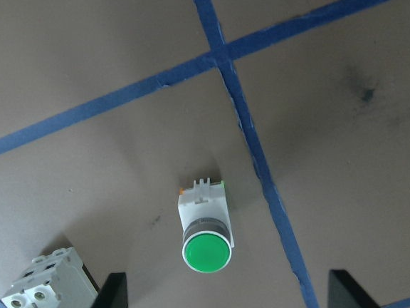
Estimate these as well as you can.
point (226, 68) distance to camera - 20 cm
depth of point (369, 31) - 19 cm
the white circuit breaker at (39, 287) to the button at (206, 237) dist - 11 cm
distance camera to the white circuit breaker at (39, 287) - 21 cm
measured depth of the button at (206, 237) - 19 cm
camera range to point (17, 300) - 21 cm
